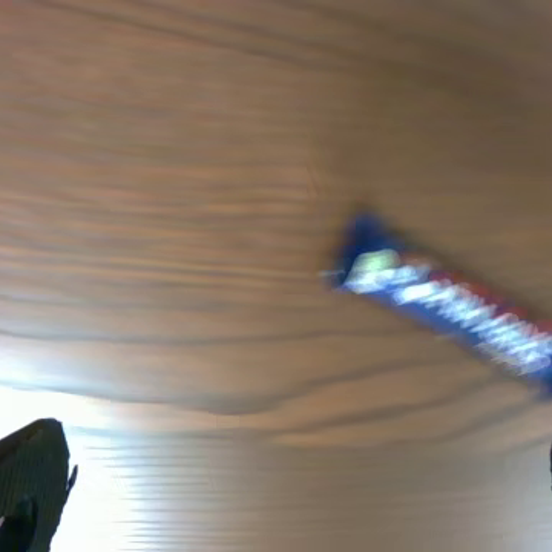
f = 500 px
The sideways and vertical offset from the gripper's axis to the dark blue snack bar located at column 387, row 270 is 1.6 inches right and 1.1 inches down.
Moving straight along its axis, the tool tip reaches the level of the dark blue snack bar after 5.9 inches.
